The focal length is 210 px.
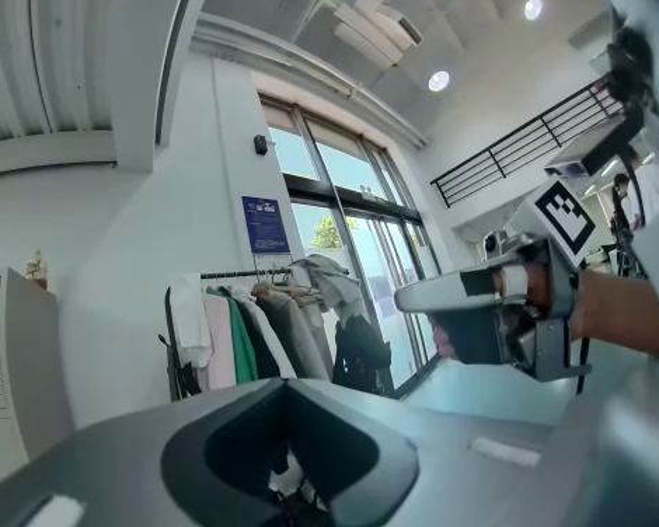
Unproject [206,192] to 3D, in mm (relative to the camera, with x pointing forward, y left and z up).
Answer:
(1223, 795, 490)

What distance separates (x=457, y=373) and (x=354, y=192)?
3.088 meters

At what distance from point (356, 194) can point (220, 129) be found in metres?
2.073

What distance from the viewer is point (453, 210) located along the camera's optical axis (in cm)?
549.6

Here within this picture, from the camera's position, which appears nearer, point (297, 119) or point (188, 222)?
point (188, 222)

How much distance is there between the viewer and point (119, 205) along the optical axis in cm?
81.2

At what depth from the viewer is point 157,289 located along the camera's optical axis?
2.740 ft

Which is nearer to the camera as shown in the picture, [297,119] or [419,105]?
[297,119]

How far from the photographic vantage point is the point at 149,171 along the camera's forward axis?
0.989 m

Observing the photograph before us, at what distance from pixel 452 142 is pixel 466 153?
540 mm

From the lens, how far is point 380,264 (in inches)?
119.35

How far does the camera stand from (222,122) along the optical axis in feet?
5.066

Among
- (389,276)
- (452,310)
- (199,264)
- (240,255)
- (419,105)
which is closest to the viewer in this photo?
(452,310)

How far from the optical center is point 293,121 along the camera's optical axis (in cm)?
314.1

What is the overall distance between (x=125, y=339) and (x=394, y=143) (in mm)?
6394

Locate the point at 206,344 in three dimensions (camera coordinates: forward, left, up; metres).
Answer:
(0.671, 0.453, -0.305)

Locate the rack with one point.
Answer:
(246, 272)

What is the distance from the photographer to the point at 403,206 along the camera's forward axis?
4.278 meters
